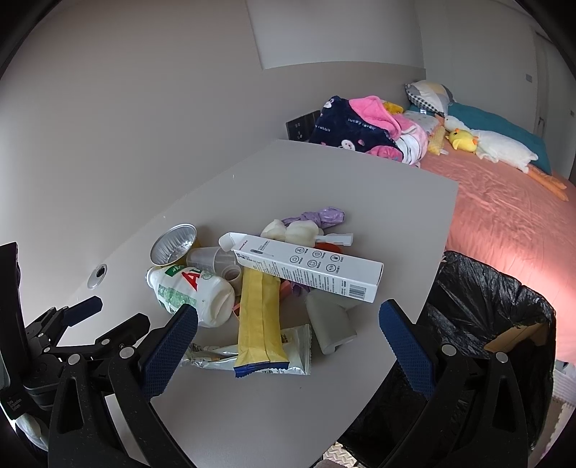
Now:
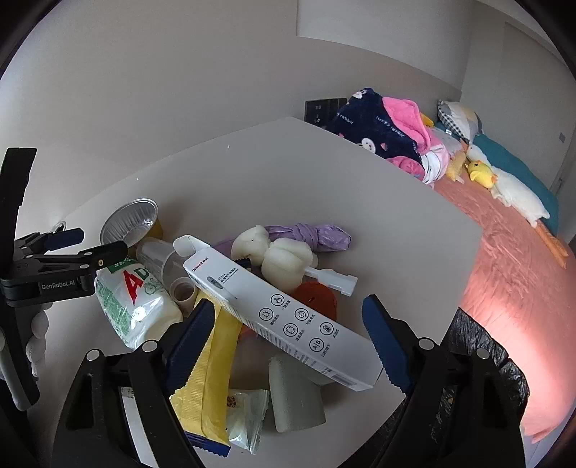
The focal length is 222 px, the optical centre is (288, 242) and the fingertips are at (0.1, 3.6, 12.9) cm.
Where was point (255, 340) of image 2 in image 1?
[292, 296]
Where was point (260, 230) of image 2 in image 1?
[277, 221]
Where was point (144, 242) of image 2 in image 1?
[191, 252]
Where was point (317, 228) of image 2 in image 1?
[318, 212]
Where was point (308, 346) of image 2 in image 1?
[326, 270]
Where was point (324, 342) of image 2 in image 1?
[335, 265]
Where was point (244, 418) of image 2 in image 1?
[296, 348]
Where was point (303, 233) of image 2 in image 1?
[308, 217]
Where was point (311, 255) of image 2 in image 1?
[317, 228]
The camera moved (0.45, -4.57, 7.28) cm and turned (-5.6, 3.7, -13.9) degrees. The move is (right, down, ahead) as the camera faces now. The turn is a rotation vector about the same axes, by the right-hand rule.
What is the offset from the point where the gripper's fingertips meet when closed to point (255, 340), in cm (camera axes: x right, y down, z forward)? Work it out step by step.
Match in image 1: (292, 296)
Lens distortion: too large to triangulate
Depth by eye ≈ 16.7 cm
Right of the camera ≈ -2.7 cm
Down from the camera ≈ 8.0 cm
From the fingertips = (right, down, depth) - fingertips = (-2.7, 8.0, 16.7) - (0.1, 3.6, 12.9) = (-2.8, 4.4, 3.8) cm
Between the fingers? no
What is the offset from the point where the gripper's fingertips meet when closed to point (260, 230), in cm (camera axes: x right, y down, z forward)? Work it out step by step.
Match in image 1: (277, 221)
Lens distortion: small
With the camera's turn undone = (277, 221) rotated by (5.6, -3.7, 13.9) degrees = (271, 195)
Parallax in y = 195 - 230 = -35 px
Pixels from centre = 195 - 242 = -47 px
Depth = (focal length * move down - pixels from centre * move ahead) / parallax = (222 * (-4.57) - (-47) * 7.28) / (-35) = (-1014.54 - (-342.16)) / (-35) = -672.38 / (-35) = 19.2 cm
Right of the camera = (x - centre x) * depth / focal length = (260 - 288) * 19.2 / 222 = -2.4 cm
Down from the camera = (y - centre y) * depth / focal length = (230 - 242) * 19.2 / 222 = -1.0 cm
From the fingertips = (right, down, depth) - fingertips = (-2.4, -1.0, 19.2) - (0.1, 3.6, 12.9) = (-2.5, -4.6, 6.3) cm
Between the fingers? no
